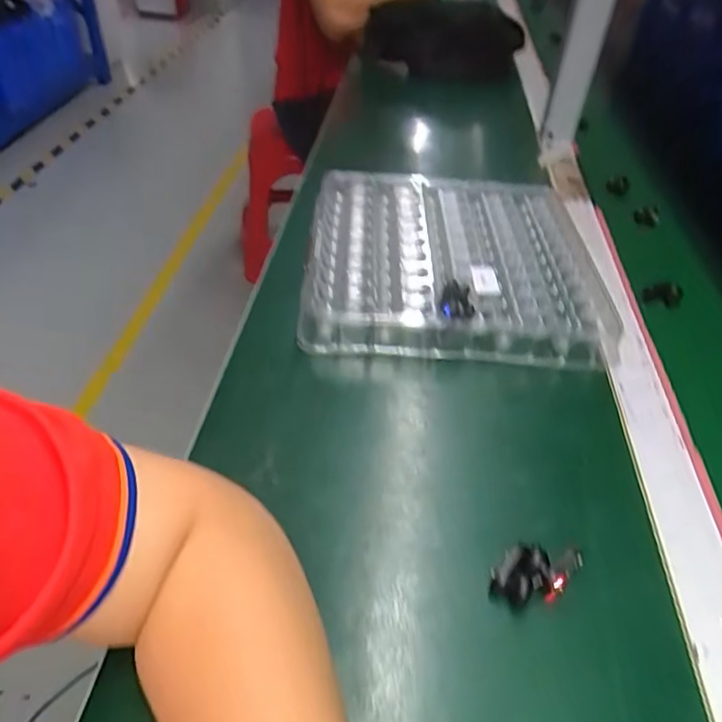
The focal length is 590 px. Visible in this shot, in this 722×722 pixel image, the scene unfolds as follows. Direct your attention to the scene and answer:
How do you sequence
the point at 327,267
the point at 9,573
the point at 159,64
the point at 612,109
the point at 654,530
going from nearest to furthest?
the point at 9,573 < the point at 654,530 < the point at 327,267 < the point at 612,109 < the point at 159,64

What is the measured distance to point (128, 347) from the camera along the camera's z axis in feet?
7.17

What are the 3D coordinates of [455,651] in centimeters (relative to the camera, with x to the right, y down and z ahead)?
(4.9, 15.2, 30.9)

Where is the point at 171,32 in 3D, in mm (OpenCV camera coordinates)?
(-724, -1260, 2263)

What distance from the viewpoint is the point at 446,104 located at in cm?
128.4

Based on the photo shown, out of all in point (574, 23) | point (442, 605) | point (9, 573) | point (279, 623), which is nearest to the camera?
point (9, 573)

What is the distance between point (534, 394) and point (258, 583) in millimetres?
275

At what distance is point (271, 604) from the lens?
0.25 meters

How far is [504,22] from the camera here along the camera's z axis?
1.03 meters

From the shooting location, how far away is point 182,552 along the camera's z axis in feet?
0.81

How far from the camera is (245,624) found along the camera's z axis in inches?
9.30

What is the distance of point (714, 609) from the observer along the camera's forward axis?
329 millimetres

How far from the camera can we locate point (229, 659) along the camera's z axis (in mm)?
225

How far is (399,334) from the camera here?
46.4 cm

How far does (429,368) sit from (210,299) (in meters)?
1.84

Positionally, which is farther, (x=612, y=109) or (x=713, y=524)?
(x=612, y=109)

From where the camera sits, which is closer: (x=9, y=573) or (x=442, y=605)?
(x=9, y=573)

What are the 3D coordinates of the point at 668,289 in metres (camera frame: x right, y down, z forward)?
(0.285, -0.066, 0.549)

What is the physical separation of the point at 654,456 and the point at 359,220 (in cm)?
33.9

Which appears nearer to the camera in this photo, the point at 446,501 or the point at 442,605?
the point at 442,605

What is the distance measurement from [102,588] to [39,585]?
26mm

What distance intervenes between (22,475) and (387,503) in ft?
0.72

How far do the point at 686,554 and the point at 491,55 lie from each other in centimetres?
103.7
